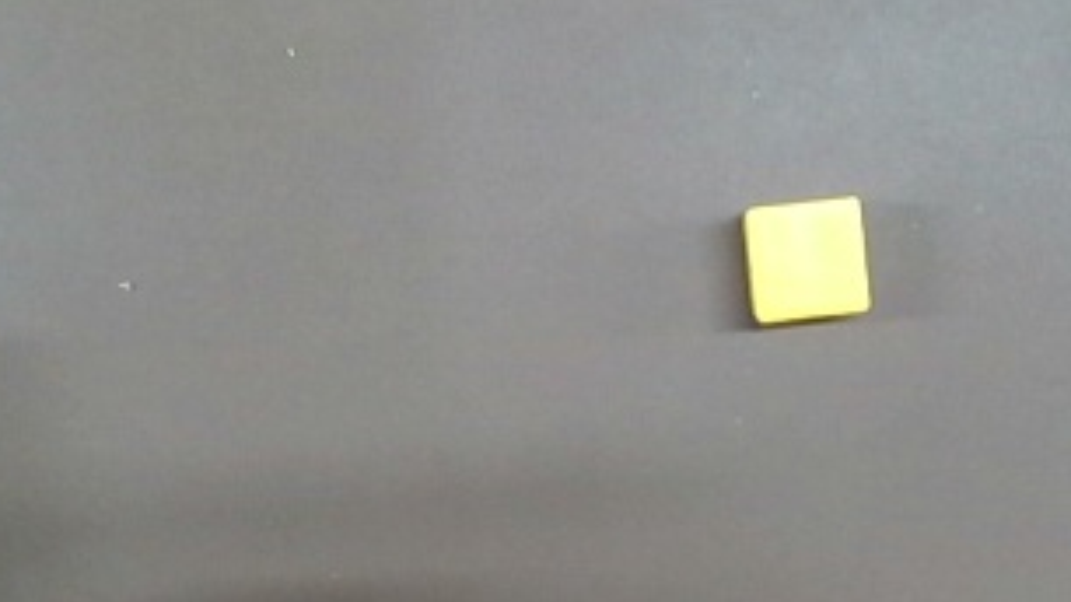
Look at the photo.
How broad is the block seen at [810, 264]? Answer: 5.2 cm
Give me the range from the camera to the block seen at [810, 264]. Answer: 59.8 cm
